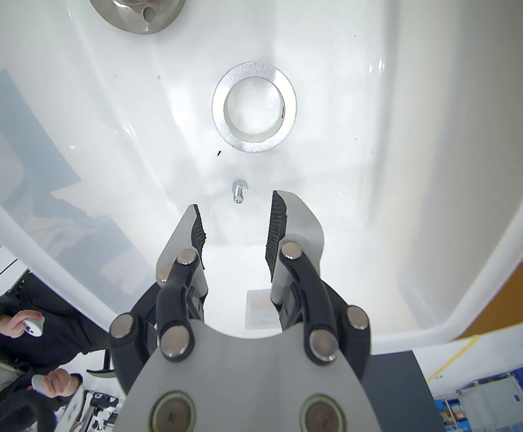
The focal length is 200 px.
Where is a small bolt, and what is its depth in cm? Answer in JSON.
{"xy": [238, 191], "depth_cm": 15.6}
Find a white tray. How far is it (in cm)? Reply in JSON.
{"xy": [430, 163], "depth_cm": 14.2}
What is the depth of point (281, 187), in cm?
16.0
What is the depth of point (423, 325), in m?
0.11
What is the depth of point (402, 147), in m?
0.14
